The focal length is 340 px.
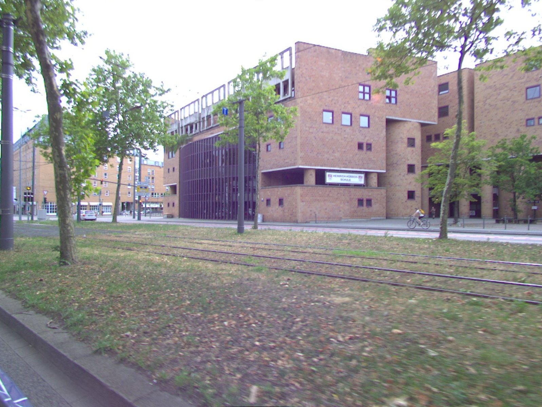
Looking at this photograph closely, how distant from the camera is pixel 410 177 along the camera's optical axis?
43.7 m

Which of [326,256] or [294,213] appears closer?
[326,256]

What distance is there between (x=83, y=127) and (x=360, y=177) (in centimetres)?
3231

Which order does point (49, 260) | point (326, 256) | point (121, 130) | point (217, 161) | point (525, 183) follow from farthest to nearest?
point (217, 161) > point (525, 183) > point (121, 130) > point (326, 256) > point (49, 260)

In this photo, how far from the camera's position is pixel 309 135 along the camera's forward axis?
1503 inches

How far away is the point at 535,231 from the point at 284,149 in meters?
24.0

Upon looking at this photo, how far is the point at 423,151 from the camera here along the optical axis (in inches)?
2051

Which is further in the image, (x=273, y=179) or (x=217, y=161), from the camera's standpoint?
(x=217, y=161)

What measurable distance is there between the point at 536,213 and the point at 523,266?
36599 millimetres

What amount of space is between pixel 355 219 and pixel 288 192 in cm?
875

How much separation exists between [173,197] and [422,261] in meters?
59.4

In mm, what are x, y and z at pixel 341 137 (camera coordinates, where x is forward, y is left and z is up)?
(39891, -8284, 7554)

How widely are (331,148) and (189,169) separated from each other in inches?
918

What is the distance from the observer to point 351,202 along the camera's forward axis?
40.2m

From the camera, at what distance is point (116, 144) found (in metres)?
32.2

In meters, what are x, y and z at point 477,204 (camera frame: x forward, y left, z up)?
(54.91, -32.87, -0.21)

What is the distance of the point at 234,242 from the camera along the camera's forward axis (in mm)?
15004

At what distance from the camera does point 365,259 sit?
31.5 ft

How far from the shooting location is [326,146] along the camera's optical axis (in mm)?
39127

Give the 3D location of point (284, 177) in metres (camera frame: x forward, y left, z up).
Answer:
(43.75, -1.69, 3.20)

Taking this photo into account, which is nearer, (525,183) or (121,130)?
(121,130)

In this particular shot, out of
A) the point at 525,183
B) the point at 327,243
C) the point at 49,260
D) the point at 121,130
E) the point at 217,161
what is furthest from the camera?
the point at 217,161

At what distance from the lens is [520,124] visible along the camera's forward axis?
42756 mm
